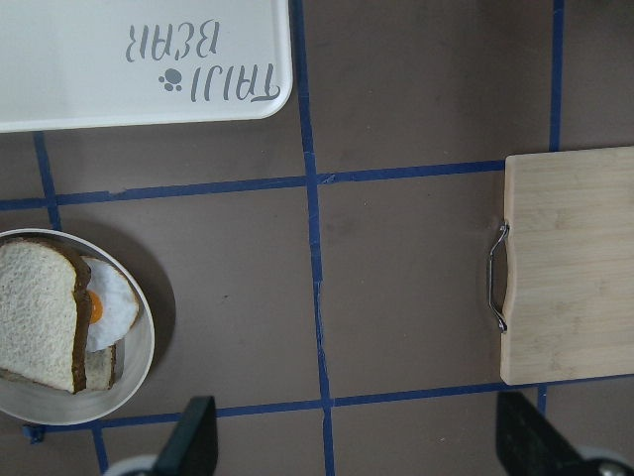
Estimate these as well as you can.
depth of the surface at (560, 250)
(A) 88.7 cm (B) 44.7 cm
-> (B)
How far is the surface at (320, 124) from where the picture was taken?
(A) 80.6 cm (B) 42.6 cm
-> (B)
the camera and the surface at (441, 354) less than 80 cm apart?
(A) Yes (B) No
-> (A)
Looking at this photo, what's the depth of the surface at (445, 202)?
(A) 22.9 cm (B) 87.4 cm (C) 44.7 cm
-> (C)
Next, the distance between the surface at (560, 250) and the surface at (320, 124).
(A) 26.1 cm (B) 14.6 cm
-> (A)
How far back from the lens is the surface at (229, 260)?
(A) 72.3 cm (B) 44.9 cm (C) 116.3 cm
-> (B)
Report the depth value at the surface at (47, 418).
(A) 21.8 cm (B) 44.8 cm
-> (B)
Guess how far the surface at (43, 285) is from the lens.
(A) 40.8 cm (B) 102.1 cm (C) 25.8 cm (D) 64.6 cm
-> (A)
